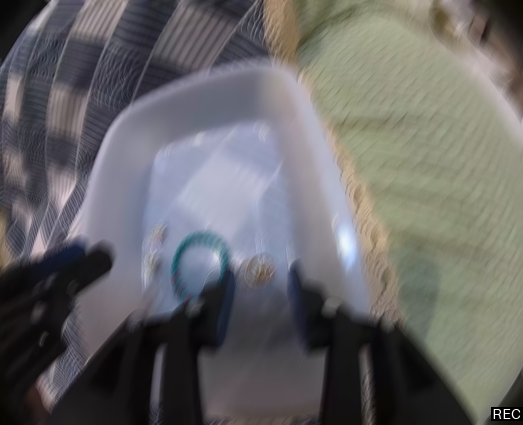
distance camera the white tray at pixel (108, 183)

approx. 16.2 cm

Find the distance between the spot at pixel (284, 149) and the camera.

approx. 18.5 cm

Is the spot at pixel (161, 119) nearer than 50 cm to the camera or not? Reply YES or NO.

YES

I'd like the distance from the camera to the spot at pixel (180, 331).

approx. 6.2 cm

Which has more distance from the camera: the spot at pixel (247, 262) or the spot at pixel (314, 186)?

the spot at pixel (247, 262)

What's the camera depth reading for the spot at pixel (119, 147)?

approx. 17.6 cm

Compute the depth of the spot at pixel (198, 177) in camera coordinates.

approx. 20.7 cm

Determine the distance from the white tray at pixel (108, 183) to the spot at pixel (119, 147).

approx. 4.6 cm

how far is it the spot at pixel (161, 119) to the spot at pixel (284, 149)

approx. 14.9 cm

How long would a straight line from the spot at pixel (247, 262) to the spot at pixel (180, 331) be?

approx. 10.8 cm

